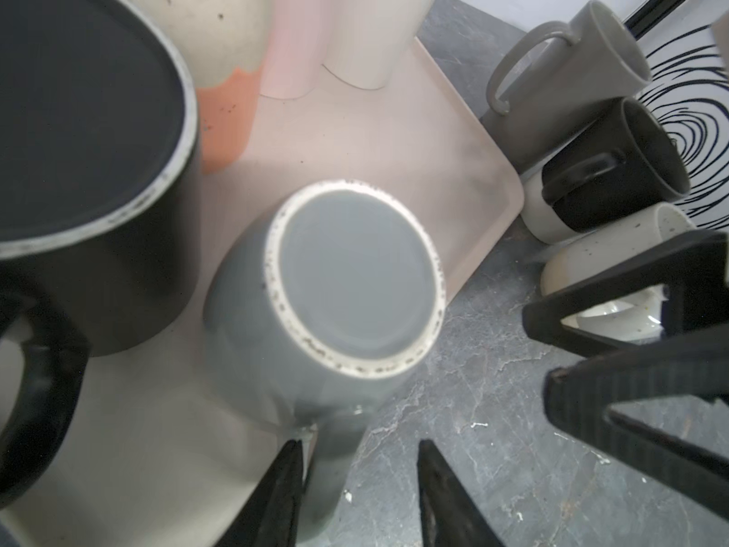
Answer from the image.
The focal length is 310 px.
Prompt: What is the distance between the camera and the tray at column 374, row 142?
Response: 9.8 inches

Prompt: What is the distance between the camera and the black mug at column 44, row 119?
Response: 2.6 inches

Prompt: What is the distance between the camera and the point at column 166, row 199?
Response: 2.9 inches

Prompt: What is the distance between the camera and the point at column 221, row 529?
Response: 5.1 inches

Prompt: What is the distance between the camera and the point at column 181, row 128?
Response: 3.0 inches

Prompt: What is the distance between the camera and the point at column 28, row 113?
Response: 2.5 inches

